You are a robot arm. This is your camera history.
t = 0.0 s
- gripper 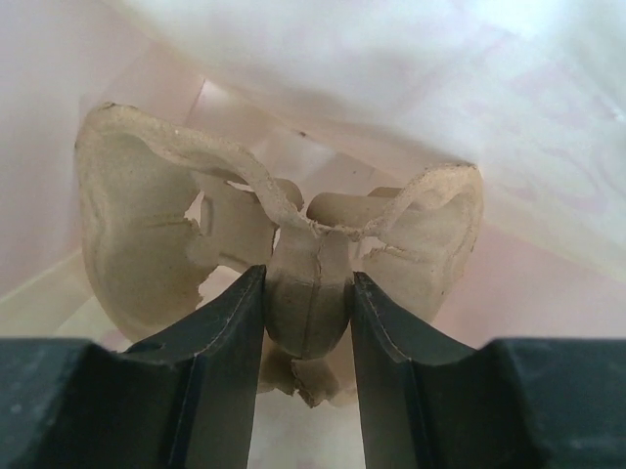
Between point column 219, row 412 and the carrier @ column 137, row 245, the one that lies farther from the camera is the carrier @ column 137, row 245.
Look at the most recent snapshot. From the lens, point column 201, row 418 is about 6.5 centimetres away.
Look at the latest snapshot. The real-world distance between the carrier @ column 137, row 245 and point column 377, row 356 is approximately 12.4 centimetres.
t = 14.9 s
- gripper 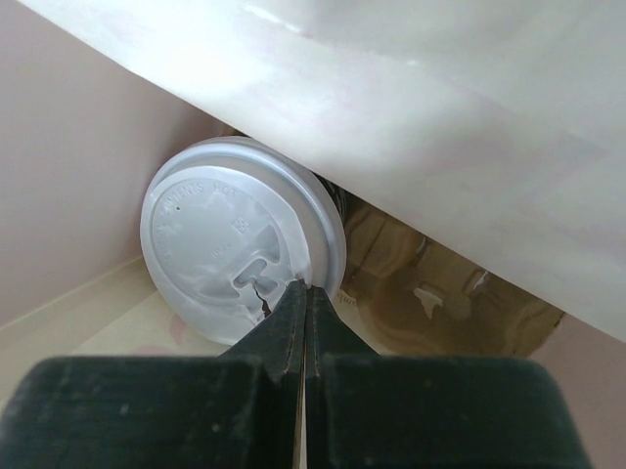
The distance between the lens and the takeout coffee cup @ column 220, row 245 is 16.2 centimetres.
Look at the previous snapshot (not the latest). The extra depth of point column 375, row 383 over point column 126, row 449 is 4.3 centimetres.
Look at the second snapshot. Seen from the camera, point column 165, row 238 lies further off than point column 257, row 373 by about 13.4 centimetres.
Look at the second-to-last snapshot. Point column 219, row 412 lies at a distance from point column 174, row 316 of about 11.1 centimetres.
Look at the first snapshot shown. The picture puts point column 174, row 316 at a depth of 17.6 centimetres.
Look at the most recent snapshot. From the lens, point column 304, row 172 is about 14.7 centimetres away.
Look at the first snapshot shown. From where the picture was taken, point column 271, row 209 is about 11.7 centimetres away.
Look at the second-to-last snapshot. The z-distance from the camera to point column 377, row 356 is 8.4 centimetres.
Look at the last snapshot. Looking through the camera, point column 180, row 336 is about 18.4 centimetres away.
